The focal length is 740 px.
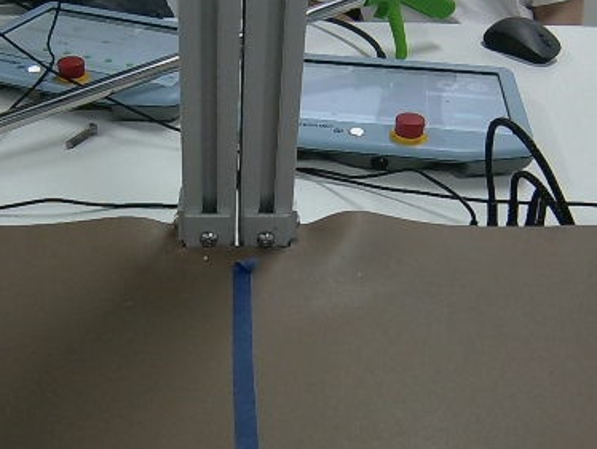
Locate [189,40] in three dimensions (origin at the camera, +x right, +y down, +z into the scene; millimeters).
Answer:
(-53, -88, 360)

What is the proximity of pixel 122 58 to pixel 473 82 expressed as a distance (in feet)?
1.333

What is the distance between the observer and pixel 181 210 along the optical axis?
0.415 meters

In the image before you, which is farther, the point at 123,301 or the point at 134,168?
the point at 134,168

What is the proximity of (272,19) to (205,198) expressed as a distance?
0.349ft

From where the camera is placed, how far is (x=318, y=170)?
72.8 centimetres

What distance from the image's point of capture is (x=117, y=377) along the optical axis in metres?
0.344

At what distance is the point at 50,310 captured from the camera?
1.248 ft

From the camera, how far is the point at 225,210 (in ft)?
1.355

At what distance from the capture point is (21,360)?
0.350 m

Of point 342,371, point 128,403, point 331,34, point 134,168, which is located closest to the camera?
point 128,403

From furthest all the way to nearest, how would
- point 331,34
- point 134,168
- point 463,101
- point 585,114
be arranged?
point 331,34 > point 585,114 > point 463,101 > point 134,168

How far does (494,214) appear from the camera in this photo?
1.903 ft

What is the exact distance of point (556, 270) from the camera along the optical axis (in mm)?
438

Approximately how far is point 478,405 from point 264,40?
20.2cm

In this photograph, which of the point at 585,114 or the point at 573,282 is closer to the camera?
the point at 573,282

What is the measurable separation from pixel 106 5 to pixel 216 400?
0.937 metres

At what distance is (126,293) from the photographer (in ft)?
1.294

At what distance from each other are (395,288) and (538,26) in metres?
0.743

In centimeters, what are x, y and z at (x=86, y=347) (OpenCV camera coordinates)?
(-10.5, 6.1, 36.0)

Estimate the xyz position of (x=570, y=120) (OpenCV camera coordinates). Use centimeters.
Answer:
(31.2, -11.9, 86.4)

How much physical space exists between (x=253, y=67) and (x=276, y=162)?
5.5 cm

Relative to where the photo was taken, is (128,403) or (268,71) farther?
(268,71)
